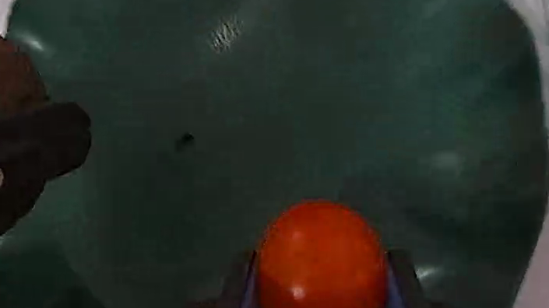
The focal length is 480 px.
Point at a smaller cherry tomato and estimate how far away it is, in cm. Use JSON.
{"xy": [320, 255], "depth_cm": 10.9}
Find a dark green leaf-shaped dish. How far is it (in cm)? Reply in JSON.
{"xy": [269, 40], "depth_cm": 17.6}
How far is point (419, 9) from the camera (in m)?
0.158
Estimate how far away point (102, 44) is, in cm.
19.5
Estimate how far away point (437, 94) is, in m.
0.148
